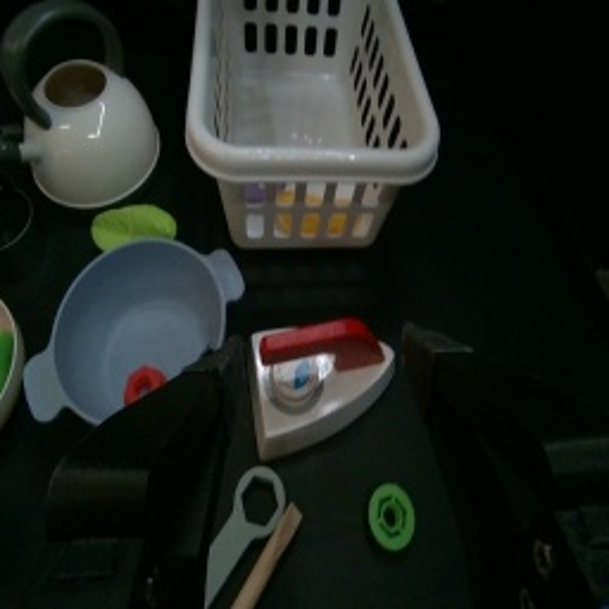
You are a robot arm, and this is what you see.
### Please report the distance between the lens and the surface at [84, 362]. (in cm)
28.4 centimetres

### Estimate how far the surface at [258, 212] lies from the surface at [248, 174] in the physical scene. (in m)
0.050 metres

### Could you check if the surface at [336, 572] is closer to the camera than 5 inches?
no

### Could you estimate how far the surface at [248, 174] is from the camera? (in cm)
28.4 centimetres

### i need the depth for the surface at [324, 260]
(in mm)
371 millimetres

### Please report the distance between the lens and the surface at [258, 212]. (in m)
0.332 metres

